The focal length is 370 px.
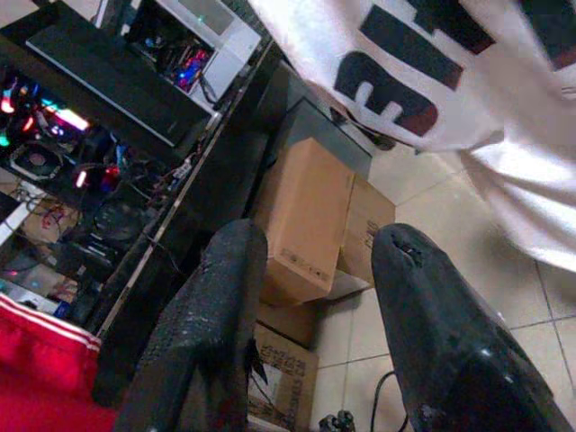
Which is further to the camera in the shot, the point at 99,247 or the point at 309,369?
the point at 309,369

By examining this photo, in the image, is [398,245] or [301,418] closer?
[398,245]

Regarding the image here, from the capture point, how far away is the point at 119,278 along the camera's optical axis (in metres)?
0.635

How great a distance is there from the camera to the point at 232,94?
106.7 cm

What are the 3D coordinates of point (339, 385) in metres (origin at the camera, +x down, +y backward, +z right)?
(0.496, -1.051, 0.144)

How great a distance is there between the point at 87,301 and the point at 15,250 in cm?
41.3

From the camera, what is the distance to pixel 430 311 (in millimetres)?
65

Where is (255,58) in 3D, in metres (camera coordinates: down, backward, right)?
(-0.512, -1.206, -0.114)

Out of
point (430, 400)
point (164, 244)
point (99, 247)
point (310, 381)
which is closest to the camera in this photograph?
point (430, 400)

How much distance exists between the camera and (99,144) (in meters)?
0.962

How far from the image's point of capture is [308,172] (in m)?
1.094

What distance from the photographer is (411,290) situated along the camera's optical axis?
0.072m

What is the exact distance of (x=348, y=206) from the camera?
3.805 ft

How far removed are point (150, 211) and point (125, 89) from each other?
284 millimetres

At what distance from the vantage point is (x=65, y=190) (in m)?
1.026

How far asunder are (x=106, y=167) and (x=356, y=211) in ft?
2.418

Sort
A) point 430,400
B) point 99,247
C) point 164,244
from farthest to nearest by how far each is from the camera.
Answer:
point 99,247 > point 164,244 > point 430,400

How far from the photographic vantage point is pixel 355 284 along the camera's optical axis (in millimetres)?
1188

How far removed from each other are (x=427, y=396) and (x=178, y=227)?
72.5 centimetres

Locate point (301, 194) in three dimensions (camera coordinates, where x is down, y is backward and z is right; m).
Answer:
(-0.053, -1.042, 0.032)

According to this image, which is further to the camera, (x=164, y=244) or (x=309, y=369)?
(x=309, y=369)

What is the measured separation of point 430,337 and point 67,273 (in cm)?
108.8

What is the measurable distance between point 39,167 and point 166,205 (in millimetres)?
520
